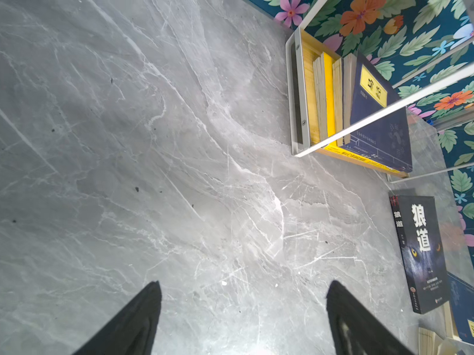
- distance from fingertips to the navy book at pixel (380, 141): 32.3 cm.
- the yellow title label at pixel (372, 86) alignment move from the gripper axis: Right: 20.4 cm, up: 7.1 cm.
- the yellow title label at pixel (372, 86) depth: 31.1 cm.
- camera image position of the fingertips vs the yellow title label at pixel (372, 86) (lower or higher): Lower.
